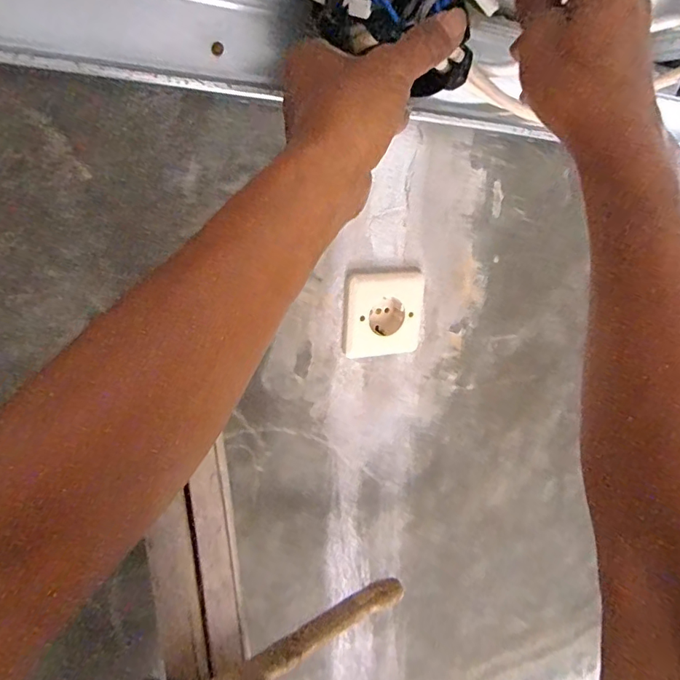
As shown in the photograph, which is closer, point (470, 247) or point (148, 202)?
point (148, 202)

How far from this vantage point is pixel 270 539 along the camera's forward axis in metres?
0.491

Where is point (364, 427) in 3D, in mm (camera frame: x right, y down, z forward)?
(25, 90, 495)

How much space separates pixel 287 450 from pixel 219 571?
12.8cm

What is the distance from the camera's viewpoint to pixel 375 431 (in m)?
0.503

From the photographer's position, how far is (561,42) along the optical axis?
254 millimetres

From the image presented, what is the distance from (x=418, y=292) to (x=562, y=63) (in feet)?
0.764

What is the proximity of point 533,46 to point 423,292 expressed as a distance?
232 millimetres

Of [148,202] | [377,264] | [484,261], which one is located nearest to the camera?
[148,202]

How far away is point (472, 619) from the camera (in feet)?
2.227

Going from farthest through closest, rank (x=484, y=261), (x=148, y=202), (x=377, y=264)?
(x=484, y=261) > (x=377, y=264) > (x=148, y=202)

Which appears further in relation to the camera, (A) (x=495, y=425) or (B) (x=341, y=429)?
(A) (x=495, y=425)

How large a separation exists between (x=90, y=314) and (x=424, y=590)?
51.7 cm

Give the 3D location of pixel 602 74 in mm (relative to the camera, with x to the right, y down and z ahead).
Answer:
(135, -136, 248)

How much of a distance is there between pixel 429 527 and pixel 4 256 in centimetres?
50.8

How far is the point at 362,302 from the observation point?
0.439 m

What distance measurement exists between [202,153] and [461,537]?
1.739ft

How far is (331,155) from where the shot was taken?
239 mm

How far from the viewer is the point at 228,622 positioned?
1.198ft

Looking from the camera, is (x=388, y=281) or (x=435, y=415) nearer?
(x=388, y=281)

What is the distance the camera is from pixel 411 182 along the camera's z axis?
0.427 m

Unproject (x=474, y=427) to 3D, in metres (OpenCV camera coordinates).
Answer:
(0.156, 0.101, 0.561)

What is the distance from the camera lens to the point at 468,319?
503mm
